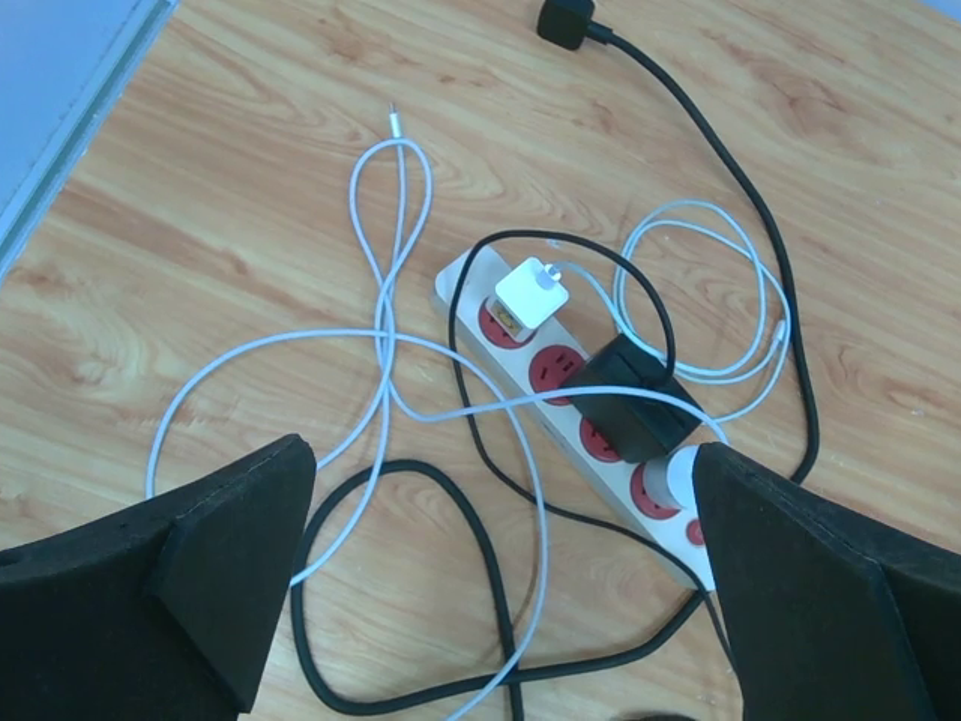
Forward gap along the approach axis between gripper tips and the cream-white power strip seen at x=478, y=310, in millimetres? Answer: 194
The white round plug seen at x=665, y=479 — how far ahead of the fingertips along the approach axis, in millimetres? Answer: 99
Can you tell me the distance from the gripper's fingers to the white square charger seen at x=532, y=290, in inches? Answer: 9
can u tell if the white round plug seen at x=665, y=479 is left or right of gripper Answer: right
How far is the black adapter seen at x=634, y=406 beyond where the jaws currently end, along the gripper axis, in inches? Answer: 4
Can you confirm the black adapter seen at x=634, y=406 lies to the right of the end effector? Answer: yes
